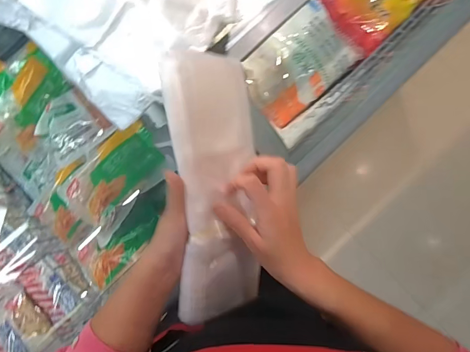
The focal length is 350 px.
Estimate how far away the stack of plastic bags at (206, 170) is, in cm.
39.9
